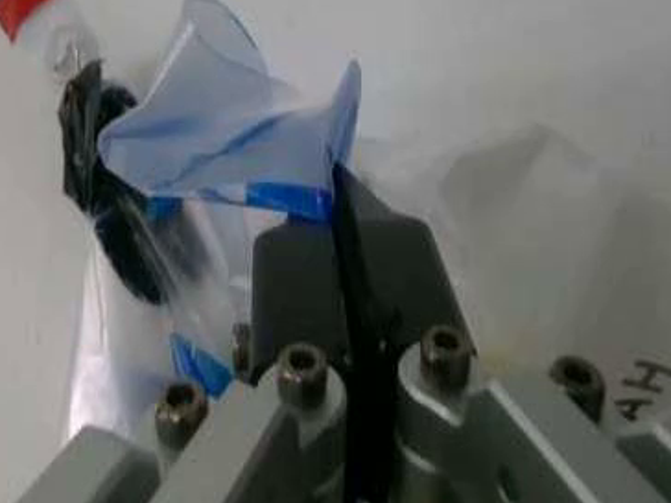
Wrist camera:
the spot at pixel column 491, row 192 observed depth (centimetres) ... 35
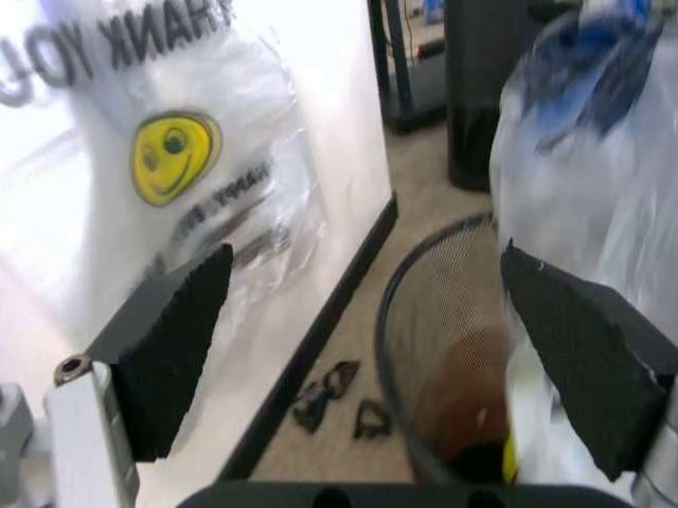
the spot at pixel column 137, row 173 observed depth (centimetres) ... 30
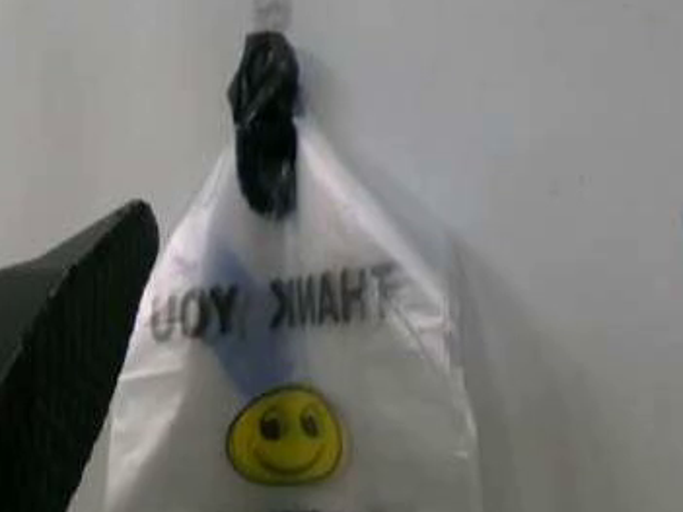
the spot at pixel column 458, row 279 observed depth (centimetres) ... 49
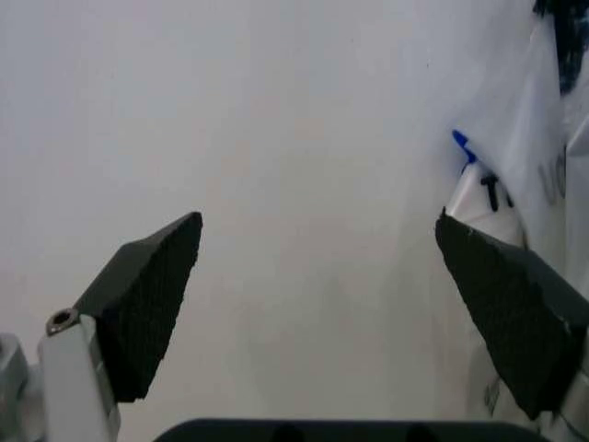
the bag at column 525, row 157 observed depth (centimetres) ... 32
